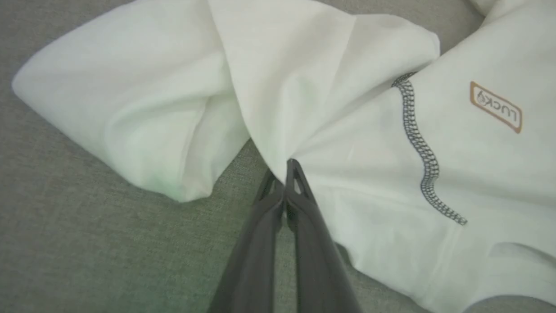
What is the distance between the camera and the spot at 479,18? 21.9 centimetres
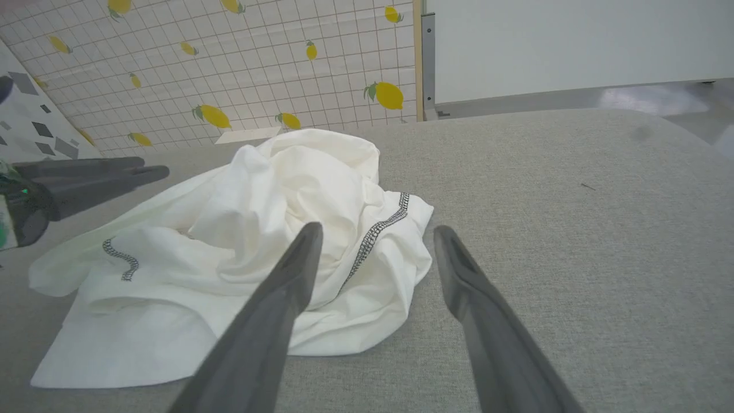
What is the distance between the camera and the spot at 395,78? 82.8 centimetres
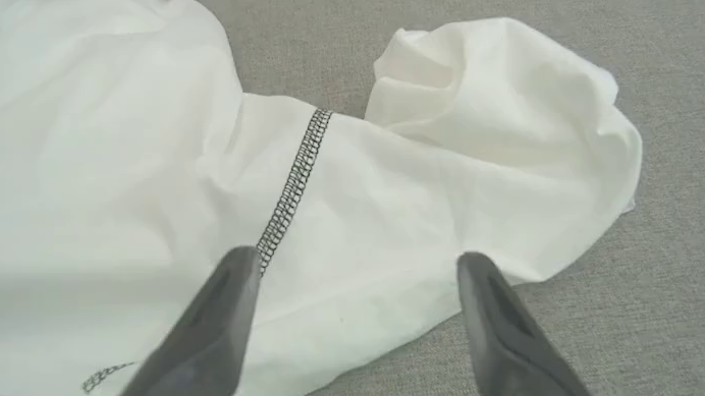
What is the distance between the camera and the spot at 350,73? 29.5 centimetres
